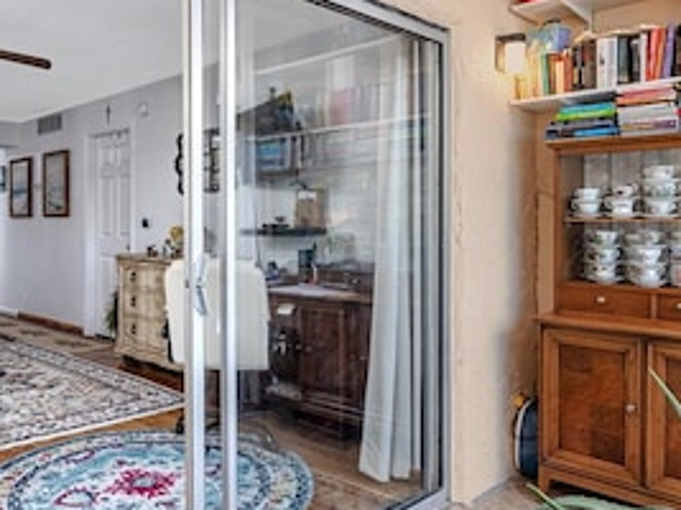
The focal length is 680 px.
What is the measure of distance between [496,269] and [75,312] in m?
5.23

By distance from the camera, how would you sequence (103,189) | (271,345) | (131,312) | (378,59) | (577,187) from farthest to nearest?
(103,189), (131,312), (577,187), (378,59), (271,345)

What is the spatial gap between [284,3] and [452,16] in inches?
33.0

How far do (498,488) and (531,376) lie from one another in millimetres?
569

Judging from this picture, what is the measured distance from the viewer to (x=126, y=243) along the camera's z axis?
6256 millimetres

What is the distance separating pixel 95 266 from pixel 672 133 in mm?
5444

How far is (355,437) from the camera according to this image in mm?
2728

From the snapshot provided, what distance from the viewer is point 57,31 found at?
445 cm

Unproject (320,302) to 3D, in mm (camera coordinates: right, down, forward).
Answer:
(-91, 180, 2598)

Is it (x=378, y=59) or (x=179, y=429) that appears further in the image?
(x=179, y=429)

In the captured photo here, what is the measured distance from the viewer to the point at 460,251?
2934mm

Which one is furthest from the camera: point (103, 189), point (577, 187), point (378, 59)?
point (103, 189)

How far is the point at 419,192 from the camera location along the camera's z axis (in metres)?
2.93

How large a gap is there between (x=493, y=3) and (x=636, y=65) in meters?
0.66

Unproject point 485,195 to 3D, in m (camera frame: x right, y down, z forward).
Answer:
(0.61, -0.26, 3.05)

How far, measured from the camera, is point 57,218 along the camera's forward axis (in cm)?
719

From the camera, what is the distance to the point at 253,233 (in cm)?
221

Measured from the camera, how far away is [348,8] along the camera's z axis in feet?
8.20

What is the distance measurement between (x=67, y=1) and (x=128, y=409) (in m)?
2.49

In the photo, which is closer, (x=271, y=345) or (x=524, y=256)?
(x=271, y=345)

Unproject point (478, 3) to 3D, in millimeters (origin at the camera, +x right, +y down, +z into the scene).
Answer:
(566, -1065, 2977)

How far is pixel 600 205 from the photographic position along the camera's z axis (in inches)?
120

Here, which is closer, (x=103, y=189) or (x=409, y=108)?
(x=409, y=108)
